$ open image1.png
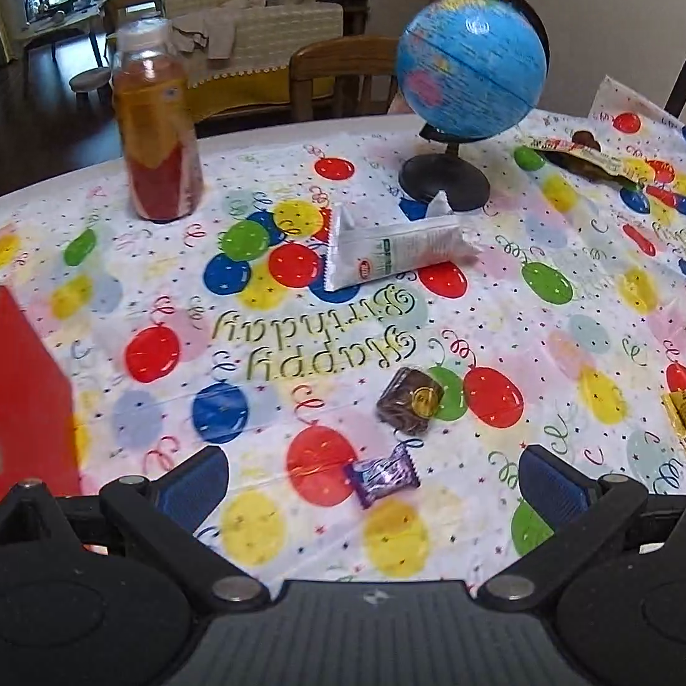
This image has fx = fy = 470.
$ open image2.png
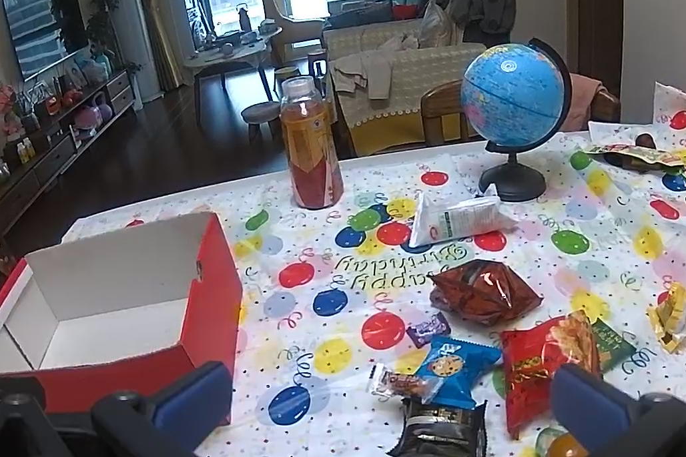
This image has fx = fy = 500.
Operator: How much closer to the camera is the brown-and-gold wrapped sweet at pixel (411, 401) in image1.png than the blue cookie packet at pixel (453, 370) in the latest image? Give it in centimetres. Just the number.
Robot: 11.6
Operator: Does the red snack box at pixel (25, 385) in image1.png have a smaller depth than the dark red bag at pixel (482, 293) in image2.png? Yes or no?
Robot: yes
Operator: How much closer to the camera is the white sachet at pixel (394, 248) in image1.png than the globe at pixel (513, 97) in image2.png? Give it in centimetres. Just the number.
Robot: 22.1
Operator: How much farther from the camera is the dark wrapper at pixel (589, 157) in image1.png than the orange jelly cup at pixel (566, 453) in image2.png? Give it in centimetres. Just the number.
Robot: 17.7
